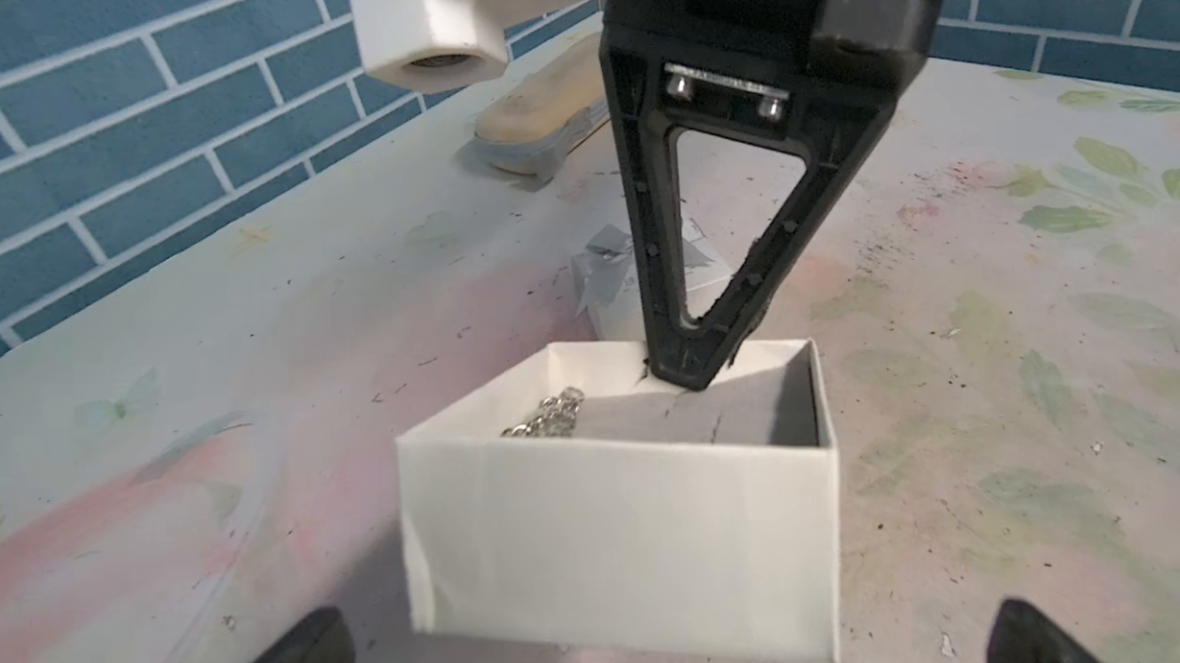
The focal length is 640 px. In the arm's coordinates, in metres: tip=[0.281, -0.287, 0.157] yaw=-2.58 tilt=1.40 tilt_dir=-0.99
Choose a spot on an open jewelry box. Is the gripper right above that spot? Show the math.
Open jewelry box: at (623, 524)
Where the gripper would land: (668, 612)
Gap right in the picture ≈ -0.006 m
Gap up in the picture ≈ 0.006 m
Picture right, in the arm's axes = (cos(yaw), sin(yaw)) = (cos(-2.58), sin(-2.58)) = (-0.846, -0.533)
Picture up, in the arm's axes = (-sin(yaw), cos(yaw)) = (0.533, -0.846)
Move = gap right × picture right + gap up × picture up = -0.006 × (-0.846, -0.533) + 0.006 × (0.533, -0.846) = (0.008, -0.002) m
New position = tip + move = (0.281, -0.287) + (0.008, -0.002) = (0.289, -0.289) m
Length of the move = √(0.008² + (-0.002)²) = 0.008 m
Lined up (within 0.02 m)? 0.008 < 0.02, so yes
